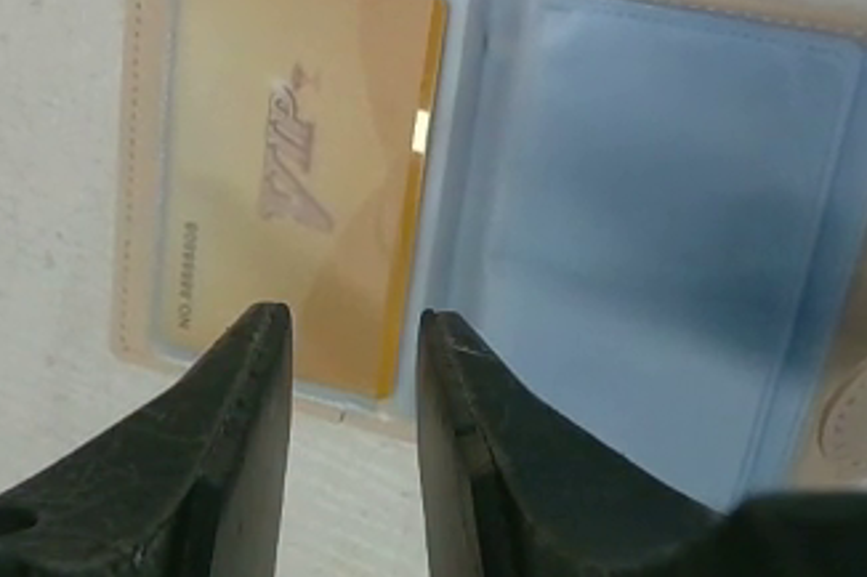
[request] Horizontally, is the gripper to the left or right of the card holder near (676, 190) in the frame?
[reply] left
[request] Based on the image, should the gripper go right or left to steer clear of the gold credit card?
[reply] right
[request] Which direction in the image, down or up, should the gold credit card be moved toward the card holder near (676, 190)?
[reply] down
